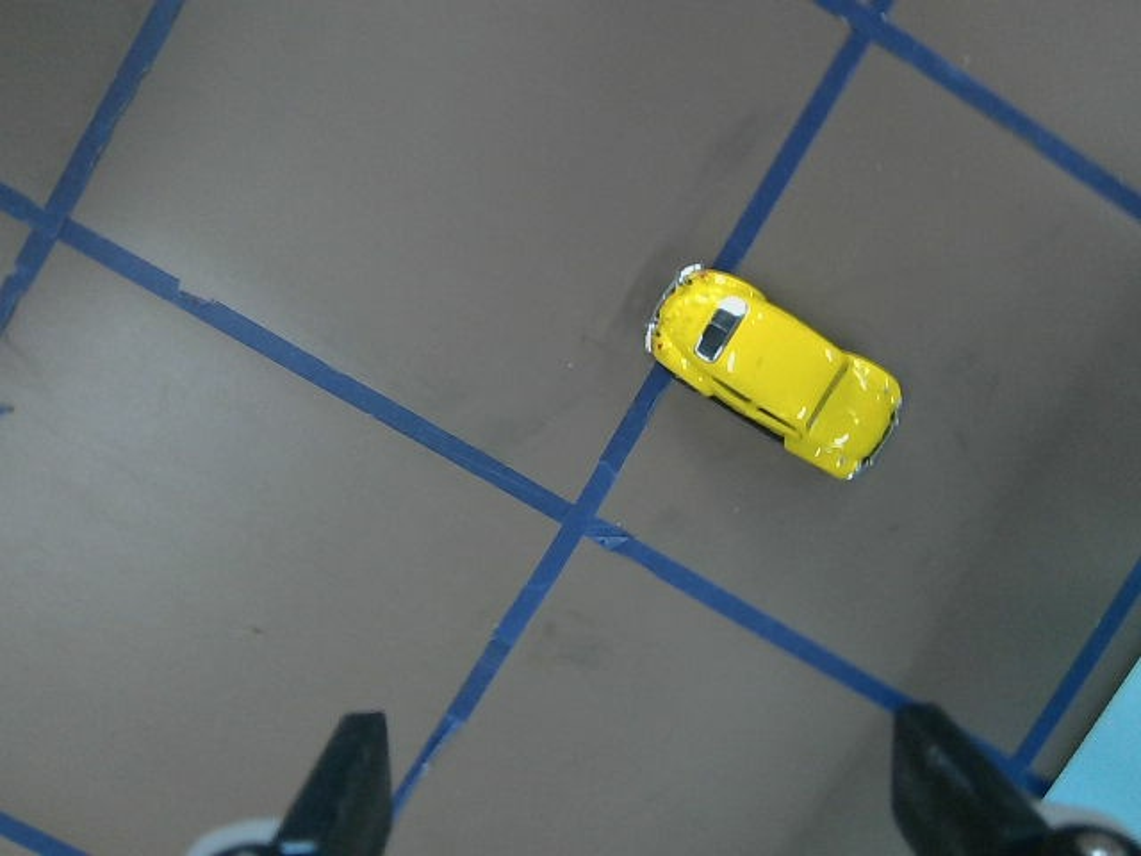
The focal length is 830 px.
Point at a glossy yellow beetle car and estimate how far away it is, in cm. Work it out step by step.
Location: (735, 346)
Edges: (662, 299), (883, 440)
Apparent span = √((883 - 662)² + (440 - 299)²) = 262 px
Physical span ≈ 10.7 cm
Distance from the camera = focal length · physical span / apparent span = 830 · 10.7 / 262 = 33.9 cm
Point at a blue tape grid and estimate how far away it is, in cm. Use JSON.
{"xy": [49, 222], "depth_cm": 33.1}
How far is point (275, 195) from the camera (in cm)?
33.4
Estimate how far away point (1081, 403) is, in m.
0.365
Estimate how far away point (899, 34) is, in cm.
34.0
